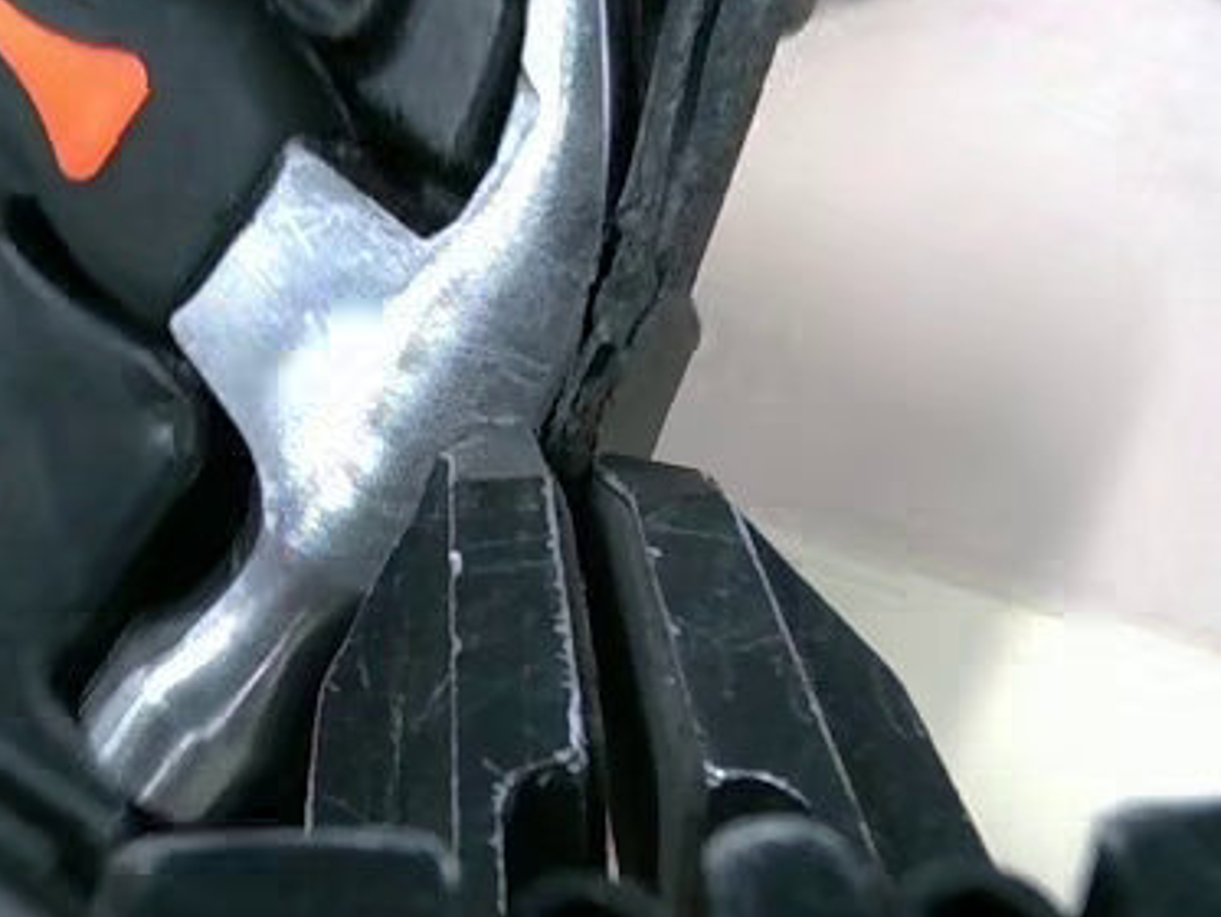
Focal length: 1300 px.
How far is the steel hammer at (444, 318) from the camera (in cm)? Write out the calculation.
Physical size ≈ 3.3 cm
Edges: (261, 207), (554, 386)
Apparent size = sqrt((554 - 261)^2 + (386 - 207)^2) = 343 px
Distance from the camera = focal length * physical size / apparent size = 1300 * 3.3 / 343 = 12.5 cm
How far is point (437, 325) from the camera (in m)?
0.119
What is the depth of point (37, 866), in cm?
14.7
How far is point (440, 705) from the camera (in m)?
0.070
